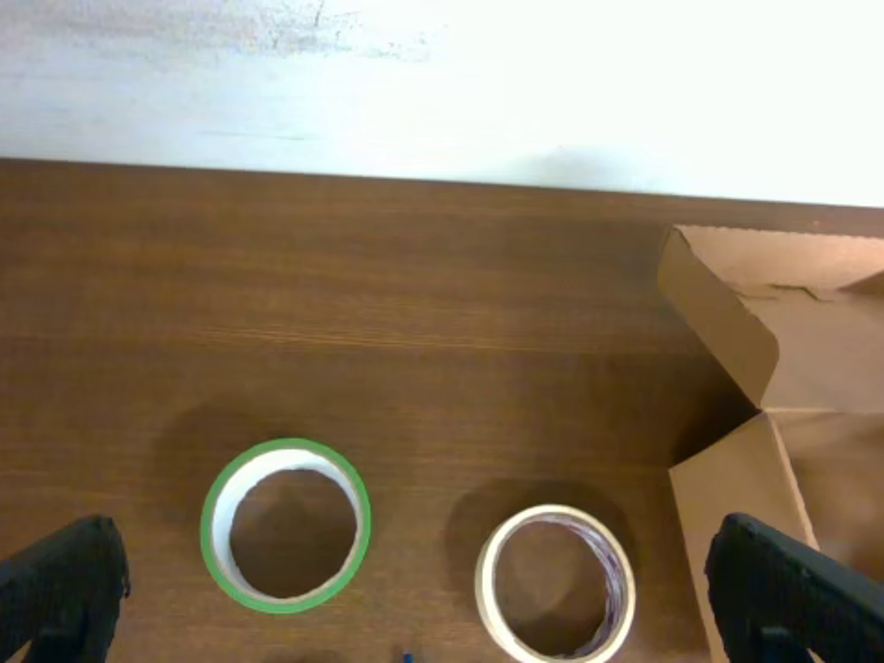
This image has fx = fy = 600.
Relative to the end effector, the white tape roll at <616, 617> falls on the right.
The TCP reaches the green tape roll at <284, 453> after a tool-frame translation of 3.0 inches to the left, 5.3 inches down and 7.9 inches forward.
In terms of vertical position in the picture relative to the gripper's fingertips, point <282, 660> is further down.
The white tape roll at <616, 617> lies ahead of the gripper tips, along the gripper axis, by 6.5 inches.
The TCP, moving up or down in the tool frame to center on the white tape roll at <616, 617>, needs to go 8.9 inches down.
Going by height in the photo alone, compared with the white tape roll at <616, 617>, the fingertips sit higher.
